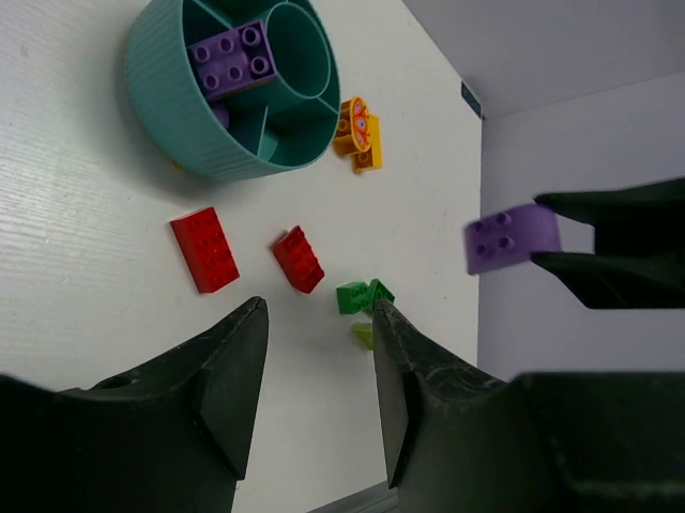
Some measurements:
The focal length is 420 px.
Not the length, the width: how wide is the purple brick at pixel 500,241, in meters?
around 0.035m
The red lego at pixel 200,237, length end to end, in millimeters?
around 62mm
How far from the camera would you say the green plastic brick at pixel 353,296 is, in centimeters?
around 48.2cm
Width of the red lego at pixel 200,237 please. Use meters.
around 0.035m
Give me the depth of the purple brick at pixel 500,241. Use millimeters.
around 269mm
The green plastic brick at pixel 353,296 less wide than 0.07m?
yes
